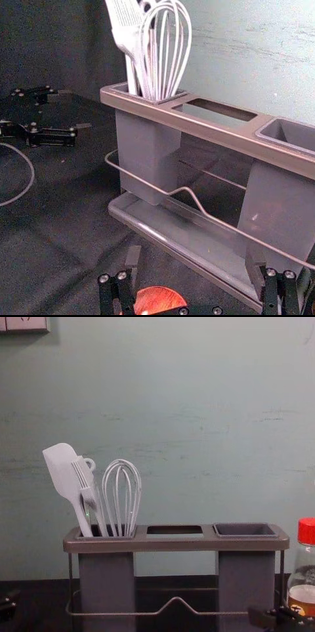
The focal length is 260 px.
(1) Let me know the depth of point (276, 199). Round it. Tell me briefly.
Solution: That's 18 centimetres.
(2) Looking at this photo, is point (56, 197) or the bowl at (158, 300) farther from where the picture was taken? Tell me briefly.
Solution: Point (56, 197) is more distant.
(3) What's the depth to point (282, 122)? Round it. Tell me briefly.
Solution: I'd estimate 20 centimetres.
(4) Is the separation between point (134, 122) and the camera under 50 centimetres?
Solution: yes
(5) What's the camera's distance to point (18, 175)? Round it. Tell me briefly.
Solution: About 40 centimetres from the camera.
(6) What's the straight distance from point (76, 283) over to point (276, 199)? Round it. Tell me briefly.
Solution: They're about 20 centimetres apart.
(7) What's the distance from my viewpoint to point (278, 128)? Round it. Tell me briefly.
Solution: Its depth is about 20 centimetres.
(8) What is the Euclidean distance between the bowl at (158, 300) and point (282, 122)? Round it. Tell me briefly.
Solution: Somewhere around 18 centimetres.
